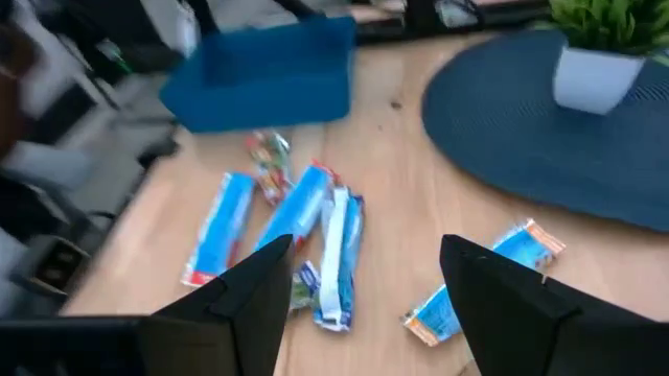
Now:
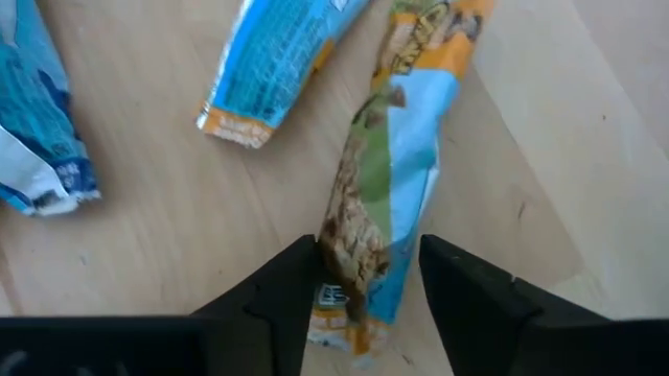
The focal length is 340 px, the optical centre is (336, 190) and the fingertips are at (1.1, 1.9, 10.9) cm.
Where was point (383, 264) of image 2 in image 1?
out of view
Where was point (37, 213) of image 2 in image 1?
[321, 324]
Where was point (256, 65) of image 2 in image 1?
[442, 309]
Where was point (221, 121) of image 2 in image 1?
[416, 325]
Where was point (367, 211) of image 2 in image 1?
out of view
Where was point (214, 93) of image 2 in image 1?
[418, 311]
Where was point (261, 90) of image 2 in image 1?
[441, 322]
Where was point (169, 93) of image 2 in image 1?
[393, 298]
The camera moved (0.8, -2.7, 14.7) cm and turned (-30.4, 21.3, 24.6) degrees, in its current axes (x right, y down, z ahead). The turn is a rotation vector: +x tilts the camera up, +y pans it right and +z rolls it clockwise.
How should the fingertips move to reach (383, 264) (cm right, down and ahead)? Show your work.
Match in image 1: out of view, so can't triangulate
Depth by eye ≈ 9.0 cm
Right of the camera = (x - centre x) × depth / focal length = (383 - 336) × 9.0 / 340 = 1.2 cm
Down from the camera = (y - centre y) × depth / focal length = (264 - 190) × 9.0 / 340 = 2.0 cm
Offset = (right, down, depth) - fingertips = (1.2, 2.0, 9.0) - (1.1, 1.9, 10.9) = (0.1, 0.1, -1.9) cm
Between the fingers? yes
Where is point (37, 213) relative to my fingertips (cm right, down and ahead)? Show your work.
Match in image 1: (321, 324)
Lens distortion: small
With the camera's turn undone = (321, 324) rotated by (30.4, -21.3, -24.6) degrees = (213, 165)
Parallax in x = 213 - 37 = 176 px
Pixels from centre = 213 - 336 = -123 px
Depth = (focal length × move right - pixels from centre × move ahead) / parallax = (340 × 0.8 - (-123) × 14.7) / 176 = (272 - (-1808.1)) / 176 = 2080.1 / 176 = 11.8 cm
Right of the camera = (x - centre x) × depth / focal length = (37 - 336) × 11.8 / 340 = -10.4 cm
Down from the camera = (y - centre y) × depth / focal length = (213 - 190) × 11.8 / 340 = 0.8 cm
Offset = (right, down, depth) - fingertips = (-10.4, 0.8, 11.8) - (1.1, 1.9, 10.9) = (-11.5, -1.1, 0.9) cm
Between the fingers? no
